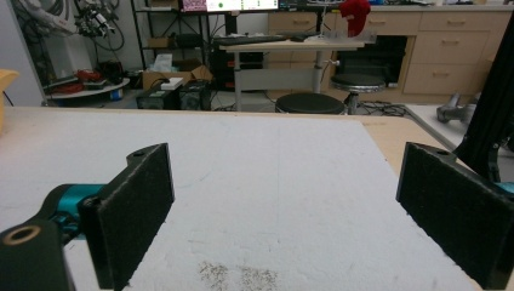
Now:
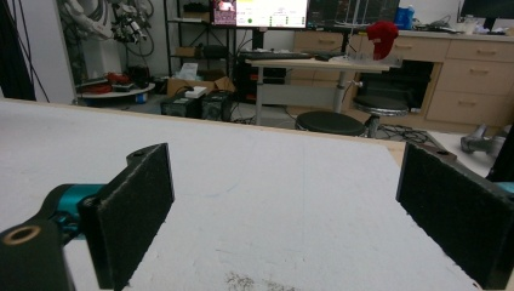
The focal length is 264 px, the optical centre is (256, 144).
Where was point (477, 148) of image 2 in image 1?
[451, 117]
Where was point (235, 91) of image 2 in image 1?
[213, 79]
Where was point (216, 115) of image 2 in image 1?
[195, 106]
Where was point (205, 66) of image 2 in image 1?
[180, 56]
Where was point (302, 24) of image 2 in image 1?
[274, 5]
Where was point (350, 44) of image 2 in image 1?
[325, 22]
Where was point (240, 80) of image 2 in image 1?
[217, 68]
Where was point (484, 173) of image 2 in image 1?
[459, 141]
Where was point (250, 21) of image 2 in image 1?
[221, 5]
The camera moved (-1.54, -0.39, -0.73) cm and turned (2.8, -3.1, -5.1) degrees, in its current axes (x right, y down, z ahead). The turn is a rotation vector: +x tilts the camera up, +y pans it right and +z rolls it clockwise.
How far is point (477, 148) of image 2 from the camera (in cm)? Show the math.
Same point in image 1: (451, 117)
Lens distortion: small
Without the rotation = (451, 117) rotated by (-2.8, 3.1, 5.1) degrees = (475, 148)
Parallax in x = 475 - 477 = -2 px, too small to triangulate
Depth ~ 188.6 cm
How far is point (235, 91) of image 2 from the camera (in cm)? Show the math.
Same point in image 1: (213, 79)
Lens distortion: small
Without the rotation = (213, 79) rotated by (-2.8, 3.1, 5.1) degrees = (233, 90)
Parallax in x = 233 - 235 = -2 px, too small to triangulate
Depth ~ 295.7 cm
